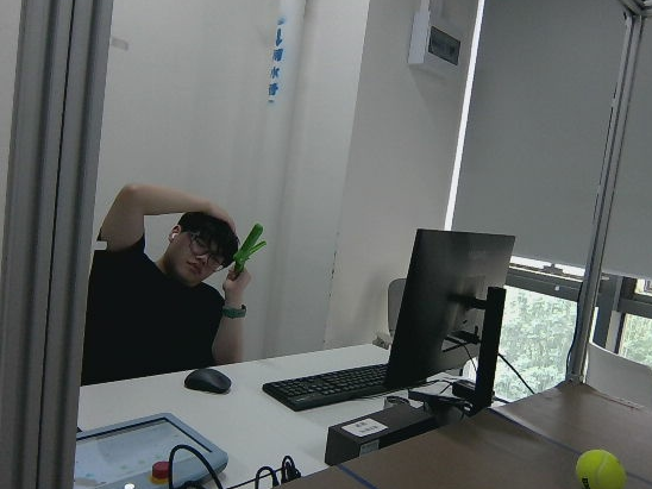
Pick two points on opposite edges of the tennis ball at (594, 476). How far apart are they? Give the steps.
True span ≈ 6.2 cm
Edge pixels: (582, 485), (618, 461)
Apparent span = √((618 - 582)² + (485 - 461)²) = 43 px
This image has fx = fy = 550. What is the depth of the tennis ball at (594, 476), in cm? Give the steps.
Depth = focal length · true span / apparent span = 550 · 6.2 / 43 = 79.3 cm
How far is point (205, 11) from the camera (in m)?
2.48
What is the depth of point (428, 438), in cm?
93.7
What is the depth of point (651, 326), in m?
2.67
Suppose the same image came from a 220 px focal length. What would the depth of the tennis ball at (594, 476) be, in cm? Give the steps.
Depth = focal length · true span / apparent span = 220 · 6.2 / 43 = 31.7 cm
